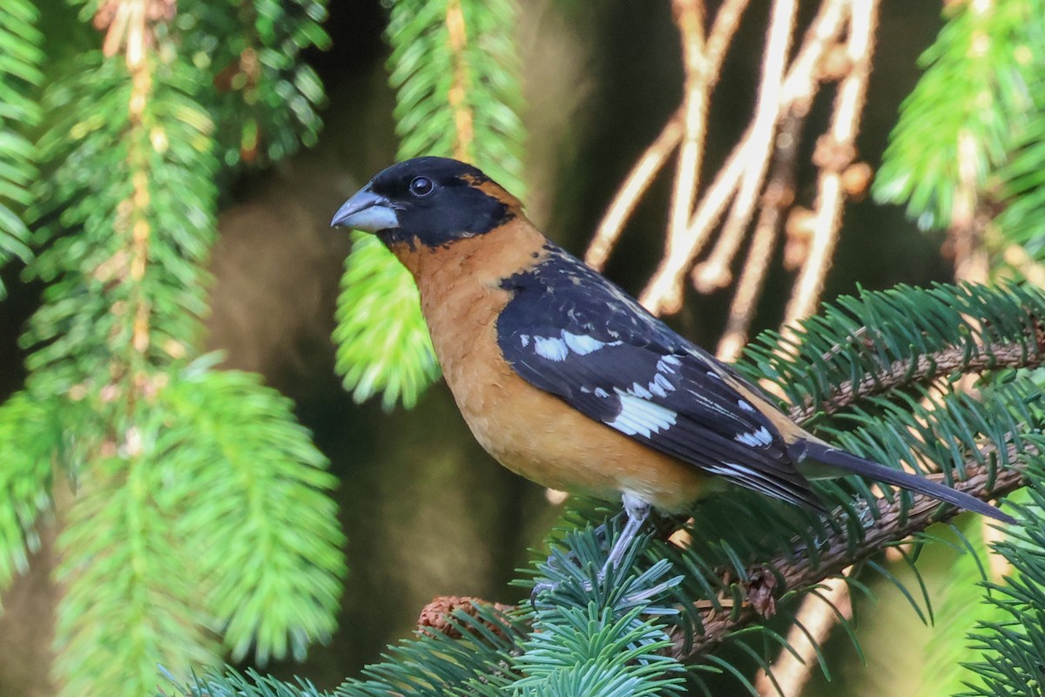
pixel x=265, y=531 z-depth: 35 centimetres
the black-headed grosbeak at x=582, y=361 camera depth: 35 centimetres
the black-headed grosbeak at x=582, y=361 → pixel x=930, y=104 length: 11 centimetres
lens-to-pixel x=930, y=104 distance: 37 centimetres
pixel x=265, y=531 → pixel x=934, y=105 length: 20 centimetres
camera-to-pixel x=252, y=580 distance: 35 centimetres
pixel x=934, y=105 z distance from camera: 37 centimetres
